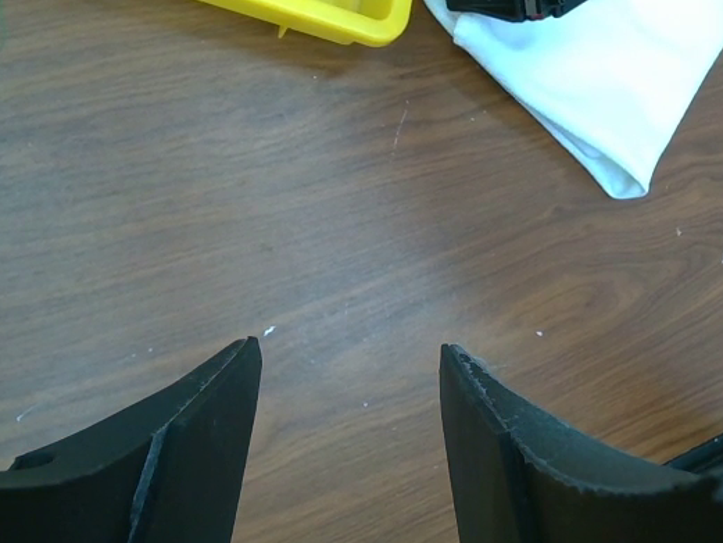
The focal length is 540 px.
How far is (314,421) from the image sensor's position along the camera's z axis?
37.6 cm

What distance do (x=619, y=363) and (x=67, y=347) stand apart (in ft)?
1.379

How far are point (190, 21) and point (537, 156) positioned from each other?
262 millimetres

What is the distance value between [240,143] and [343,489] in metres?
0.249

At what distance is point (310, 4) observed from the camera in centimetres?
28.5

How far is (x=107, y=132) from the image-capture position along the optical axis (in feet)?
1.042

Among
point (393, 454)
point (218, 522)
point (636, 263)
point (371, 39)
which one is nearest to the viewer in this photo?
point (218, 522)

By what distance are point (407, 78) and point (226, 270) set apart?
0.179 m

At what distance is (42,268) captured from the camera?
0.314 metres

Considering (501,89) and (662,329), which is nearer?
(501,89)

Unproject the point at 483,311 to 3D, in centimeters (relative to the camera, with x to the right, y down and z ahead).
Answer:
(9.3, 3.1, 41.0)

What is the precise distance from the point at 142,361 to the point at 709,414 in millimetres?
501

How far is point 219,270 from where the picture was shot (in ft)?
1.135

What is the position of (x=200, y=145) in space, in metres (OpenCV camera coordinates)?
(-0.099, -0.078, 0.334)

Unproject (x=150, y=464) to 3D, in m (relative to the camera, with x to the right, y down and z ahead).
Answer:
(-0.029, 0.027, 0.076)

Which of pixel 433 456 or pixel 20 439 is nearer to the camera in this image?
pixel 20 439

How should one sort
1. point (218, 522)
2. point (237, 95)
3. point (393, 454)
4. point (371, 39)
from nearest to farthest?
1. point (218, 522)
2. point (371, 39)
3. point (237, 95)
4. point (393, 454)

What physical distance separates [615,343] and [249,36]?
14.73 inches

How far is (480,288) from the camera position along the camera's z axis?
407 millimetres

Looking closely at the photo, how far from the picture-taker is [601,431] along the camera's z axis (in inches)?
18.13

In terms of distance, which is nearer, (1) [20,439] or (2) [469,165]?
(1) [20,439]

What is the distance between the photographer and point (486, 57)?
1.228 feet

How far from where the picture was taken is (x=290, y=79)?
0.347m
